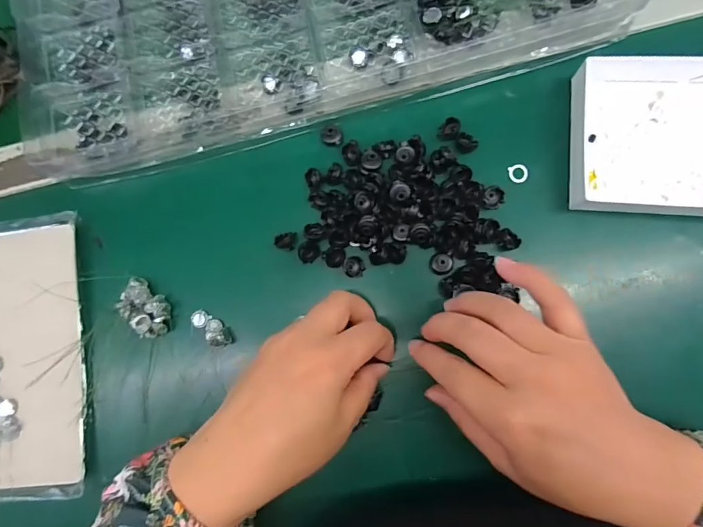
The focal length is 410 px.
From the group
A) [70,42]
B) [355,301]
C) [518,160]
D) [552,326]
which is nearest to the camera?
[552,326]

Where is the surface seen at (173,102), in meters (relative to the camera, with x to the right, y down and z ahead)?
(-0.134, -0.121, 0.314)

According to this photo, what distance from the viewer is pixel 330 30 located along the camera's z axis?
1.011 ft

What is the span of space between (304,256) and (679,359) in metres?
0.266

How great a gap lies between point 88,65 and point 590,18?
0.373 m

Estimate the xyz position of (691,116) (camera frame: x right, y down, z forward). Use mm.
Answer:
(234, -101, 284)

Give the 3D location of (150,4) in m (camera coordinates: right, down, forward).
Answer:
(-0.161, -0.208, 0.335)

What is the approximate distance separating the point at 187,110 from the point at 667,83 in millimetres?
348

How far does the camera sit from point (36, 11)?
338 mm

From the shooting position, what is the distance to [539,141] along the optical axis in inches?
11.65

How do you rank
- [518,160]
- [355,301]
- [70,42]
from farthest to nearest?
[70,42], [518,160], [355,301]

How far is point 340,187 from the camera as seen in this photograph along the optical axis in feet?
1.000

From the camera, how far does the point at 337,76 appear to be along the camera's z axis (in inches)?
12.04

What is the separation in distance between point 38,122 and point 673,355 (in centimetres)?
48.4

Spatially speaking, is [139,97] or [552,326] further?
[139,97]

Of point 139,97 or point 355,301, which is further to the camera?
point 139,97

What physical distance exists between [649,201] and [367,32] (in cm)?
23.2

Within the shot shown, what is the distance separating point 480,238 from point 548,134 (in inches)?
3.67

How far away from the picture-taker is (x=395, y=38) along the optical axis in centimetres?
30.5

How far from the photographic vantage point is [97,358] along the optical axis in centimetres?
31.7

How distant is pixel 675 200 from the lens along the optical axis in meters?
0.279

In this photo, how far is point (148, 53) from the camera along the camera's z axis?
0.323 metres

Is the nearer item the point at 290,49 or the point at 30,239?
the point at 290,49
